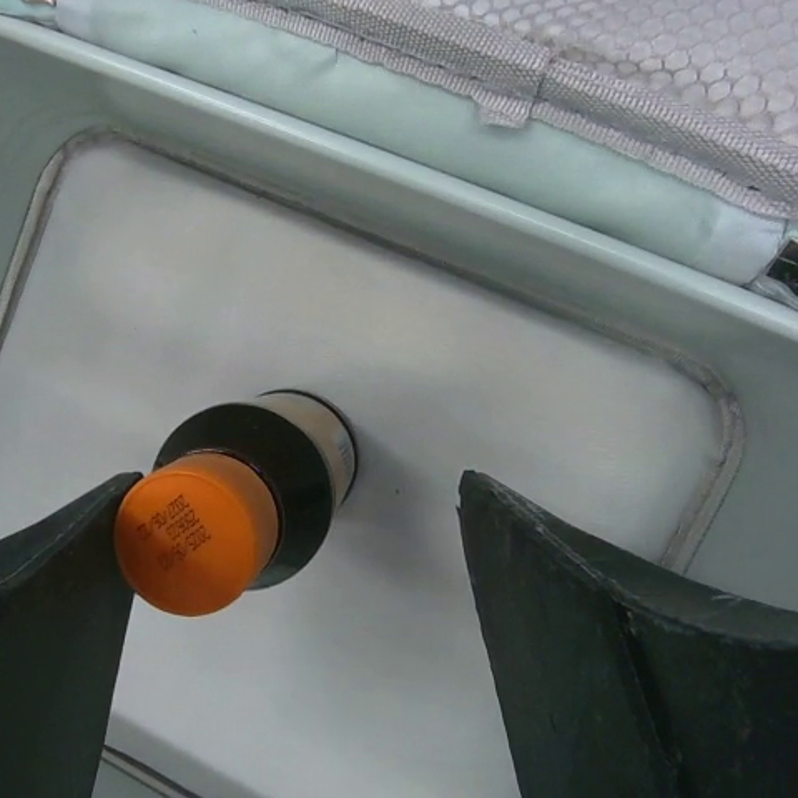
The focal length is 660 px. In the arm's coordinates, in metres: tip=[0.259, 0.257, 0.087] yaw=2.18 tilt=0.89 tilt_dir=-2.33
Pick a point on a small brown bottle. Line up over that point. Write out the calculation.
Small brown bottle: pixel (263, 466)
Where the gripper would land: (303, 487)
Gap right in the picture ≈ -0.006 m
Gap up in the picture ≈ 0.005 m
Picture right, in the arm's axes = (cos(yaw), sin(yaw)) = (cos(2.18), sin(2.18)) = (-0.572, 0.820)
Picture up, in the arm's axes = (-sin(yaw), cos(yaw)) = (-0.820, -0.572)
Move = gap right * picture right + gap up * picture up = -0.006 * (-0.572, 0.820) + 0.005 * (-0.820, -0.572) = (-0.001, -0.008) m
New position = tip + move = (0.259, 0.257) + (-0.001, -0.008) = (0.258, 0.249) m
Distance to move = sqrt((-0.001)^2 + (-0.008)^2) = 0.008 m
Lined up to begin with (within 0.02 m)? 0.008 < 0.02, so yes
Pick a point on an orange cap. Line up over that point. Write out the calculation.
Orange cap: pixel (190, 541)
Where the gripper would land: (303, 487)
Gap right in the picture ≈ -0.013 m
Gap up in the picture ≈ -0.006 m
Picture right, in the arm's axes = (cos(yaw), sin(yaw)) = (cos(2.18), sin(2.18)) = (-0.572, 0.820)
Picture up, in the arm's axes = (-sin(yaw), cos(yaw)) = (-0.820, -0.572)
Move = gap right * picture right + gap up * picture up = -0.013 * (-0.572, 0.820) + (-0.006) * (-0.820, -0.572) = (0.012, -0.007) m
New position = tip + move = (0.259, 0.257) + (0.012, -0.007) = (0.271, 0.250) m
Distance to move = sqrt(0.012^2 + (-0.007)^2) = 0.014 m
Lined up to begin with (within 0.02 m)? 0.014 < 0.02, so yes
